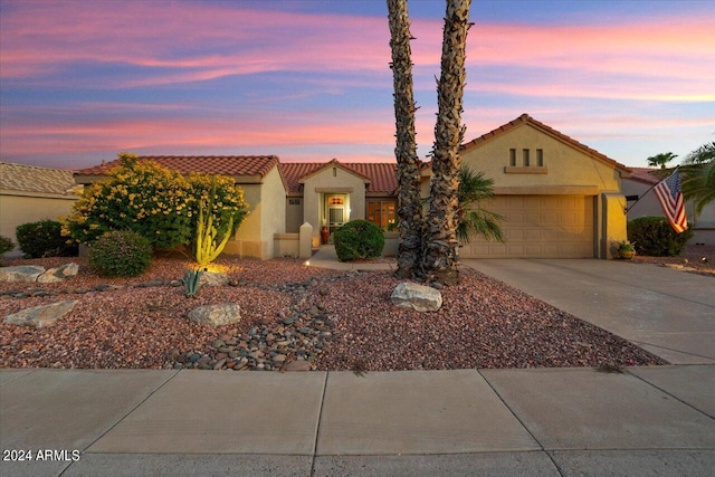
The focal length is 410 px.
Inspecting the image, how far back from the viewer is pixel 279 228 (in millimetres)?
16969

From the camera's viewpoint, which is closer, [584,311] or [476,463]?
[476,463]

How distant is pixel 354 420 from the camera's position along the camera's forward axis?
358 cm

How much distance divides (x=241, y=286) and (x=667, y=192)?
12284mm

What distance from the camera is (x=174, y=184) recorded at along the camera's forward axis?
11492 millimetres

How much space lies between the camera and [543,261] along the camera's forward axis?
14016 millimetres

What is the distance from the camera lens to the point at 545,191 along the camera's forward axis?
14.8m

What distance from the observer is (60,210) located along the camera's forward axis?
22.4m

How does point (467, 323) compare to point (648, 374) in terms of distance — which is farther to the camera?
point (467, 323)

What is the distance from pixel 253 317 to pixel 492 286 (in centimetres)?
452

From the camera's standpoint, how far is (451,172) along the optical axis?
7508 mm

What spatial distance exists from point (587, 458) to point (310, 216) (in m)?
20.5

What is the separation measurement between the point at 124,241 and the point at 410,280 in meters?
6.70

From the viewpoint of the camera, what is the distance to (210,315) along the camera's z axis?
19.3 feet

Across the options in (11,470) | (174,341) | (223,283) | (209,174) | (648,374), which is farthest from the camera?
(209,174)

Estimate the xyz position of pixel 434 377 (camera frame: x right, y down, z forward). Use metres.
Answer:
(0.84, 1.52, 4.52)

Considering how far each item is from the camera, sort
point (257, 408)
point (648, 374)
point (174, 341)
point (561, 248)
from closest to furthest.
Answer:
point (257, 408) → point (648, 374) → point (174, 341) → point (561, 248)

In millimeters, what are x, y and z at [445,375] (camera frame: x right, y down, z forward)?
(968, 1516, 4555)

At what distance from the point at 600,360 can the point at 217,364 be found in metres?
4.58

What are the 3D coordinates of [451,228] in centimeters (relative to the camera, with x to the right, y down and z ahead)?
(172, -18, 752)

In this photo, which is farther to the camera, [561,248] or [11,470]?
[561,248]

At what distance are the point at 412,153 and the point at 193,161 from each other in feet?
33.7

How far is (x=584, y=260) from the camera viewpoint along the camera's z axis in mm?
14422
